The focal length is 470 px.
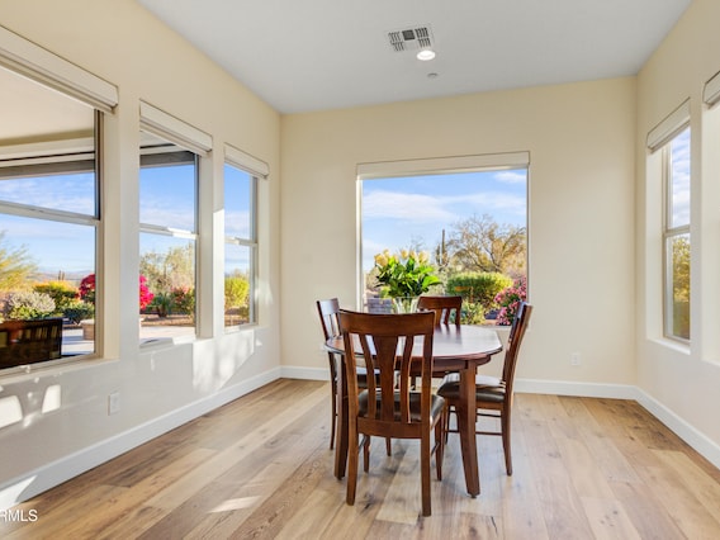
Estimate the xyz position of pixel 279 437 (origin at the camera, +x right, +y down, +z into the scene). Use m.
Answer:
(-0.56, 1.16, 3.22)

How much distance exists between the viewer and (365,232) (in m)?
5.09

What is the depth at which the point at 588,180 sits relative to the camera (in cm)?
437

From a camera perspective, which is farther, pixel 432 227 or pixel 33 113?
pixel 432 227

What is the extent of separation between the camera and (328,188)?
509cm

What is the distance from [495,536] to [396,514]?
1.48 ft

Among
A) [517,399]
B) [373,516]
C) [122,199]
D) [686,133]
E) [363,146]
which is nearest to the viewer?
[373,516]

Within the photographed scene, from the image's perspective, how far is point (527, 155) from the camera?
178 inches

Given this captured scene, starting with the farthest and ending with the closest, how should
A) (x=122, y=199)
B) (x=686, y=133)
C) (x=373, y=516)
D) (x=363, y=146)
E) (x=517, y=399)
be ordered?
(x=363, y=146), (x=517, y=399), (x=686, y=133), (x=122, y=199), (x=373, y=516)

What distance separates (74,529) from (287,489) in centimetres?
96

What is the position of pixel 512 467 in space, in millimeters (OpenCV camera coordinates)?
(892, 1153, 2745)

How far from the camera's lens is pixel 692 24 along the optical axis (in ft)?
10.2

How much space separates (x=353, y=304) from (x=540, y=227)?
202 centimetres

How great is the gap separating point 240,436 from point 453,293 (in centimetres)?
255

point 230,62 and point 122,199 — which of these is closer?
point 122,199

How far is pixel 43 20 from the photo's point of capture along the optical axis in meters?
2.43

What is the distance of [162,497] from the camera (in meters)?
2.35

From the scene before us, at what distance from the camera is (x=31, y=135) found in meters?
2.53

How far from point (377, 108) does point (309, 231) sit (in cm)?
149

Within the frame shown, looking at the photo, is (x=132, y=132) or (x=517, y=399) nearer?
(x=132, y=132)

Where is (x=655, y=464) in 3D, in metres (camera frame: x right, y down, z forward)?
(1.75, 1.15, 2.79)

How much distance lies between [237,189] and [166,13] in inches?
66.0

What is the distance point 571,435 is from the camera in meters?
3.30
